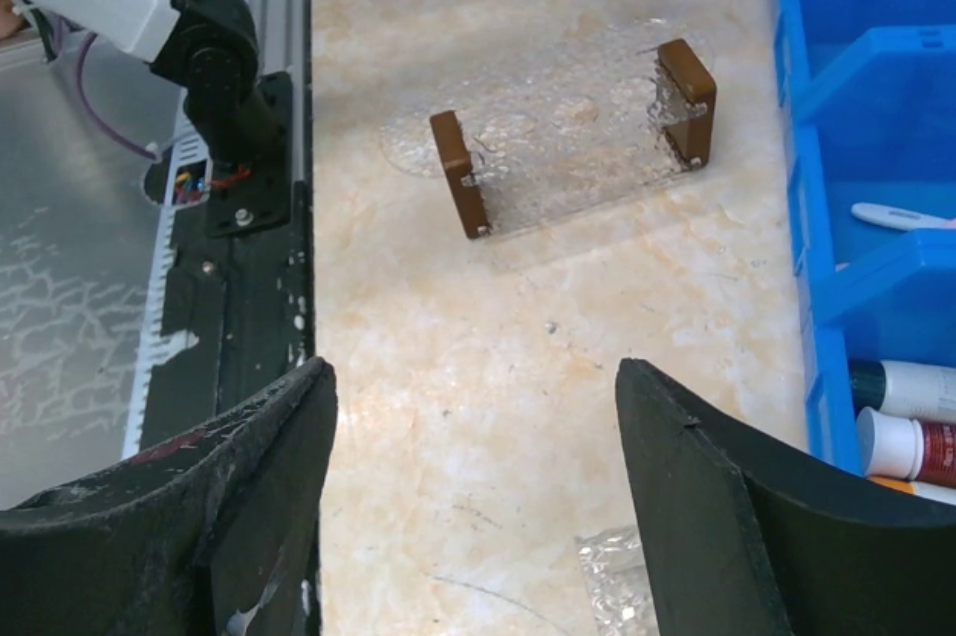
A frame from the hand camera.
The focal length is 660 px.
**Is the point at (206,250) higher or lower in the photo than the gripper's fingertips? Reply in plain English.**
In the photo, the point at (206,250) appears higher than the gripper's fingertips.

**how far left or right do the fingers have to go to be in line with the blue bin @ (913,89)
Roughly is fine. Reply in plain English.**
Maybe 26 centimeters right.

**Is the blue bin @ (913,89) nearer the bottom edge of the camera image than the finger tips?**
No.

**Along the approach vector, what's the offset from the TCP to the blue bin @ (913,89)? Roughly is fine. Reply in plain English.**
Roughly 26 centimeters ahead of the tips.

